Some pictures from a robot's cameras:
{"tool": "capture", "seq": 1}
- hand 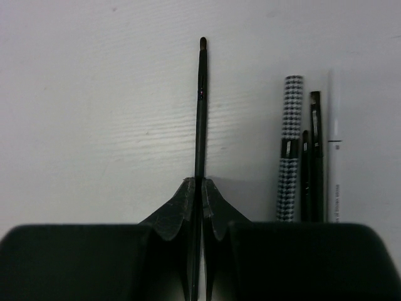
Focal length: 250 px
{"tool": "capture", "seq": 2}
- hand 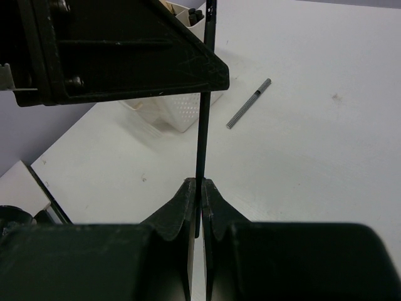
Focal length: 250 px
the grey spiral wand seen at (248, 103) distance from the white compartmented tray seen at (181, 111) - 0.125 meters
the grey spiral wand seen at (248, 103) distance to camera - 0.458 meters
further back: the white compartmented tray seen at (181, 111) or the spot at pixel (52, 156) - the spot at pixel (52, 156)
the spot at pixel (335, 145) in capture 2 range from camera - 0.362 meters
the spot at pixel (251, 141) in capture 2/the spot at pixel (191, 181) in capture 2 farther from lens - the spot at pixel (251, 141) in capture 2
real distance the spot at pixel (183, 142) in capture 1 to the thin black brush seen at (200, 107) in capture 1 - 0.024 meters
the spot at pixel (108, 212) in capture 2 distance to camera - 0.423 meters
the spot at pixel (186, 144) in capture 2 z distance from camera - 0.451 meters
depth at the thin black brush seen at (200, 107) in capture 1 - 0.148 meters
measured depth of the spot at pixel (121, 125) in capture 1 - 0.159 meters
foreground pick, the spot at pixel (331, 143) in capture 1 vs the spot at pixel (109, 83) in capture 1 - the spot at pixel (331, 143) in capture 1
